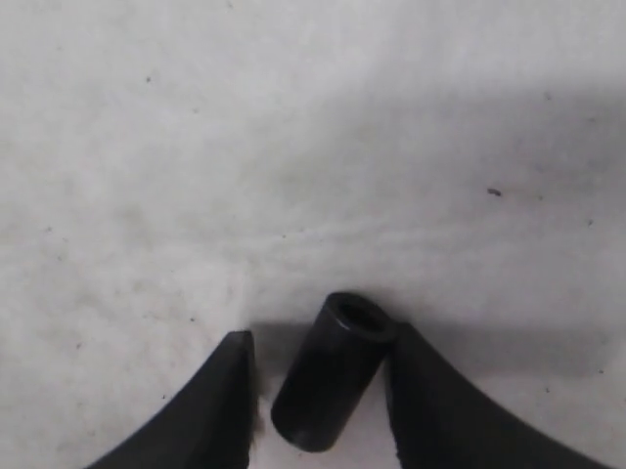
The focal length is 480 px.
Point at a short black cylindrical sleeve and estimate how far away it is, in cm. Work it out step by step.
Position in the image: (333, 371)
Opposite edges: (293, 445), (371, 301)
Apparent size = sqrt((371 - 293)^2 + (445 - 301)^2) = 164 px
Actual size: about 3.9 cm
Depth = focal length * actual size / apparent size = 480 * 3.9 / 164 = 11.4 cm
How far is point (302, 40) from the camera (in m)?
0.11
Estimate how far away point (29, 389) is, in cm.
14.2
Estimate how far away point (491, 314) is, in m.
0.12
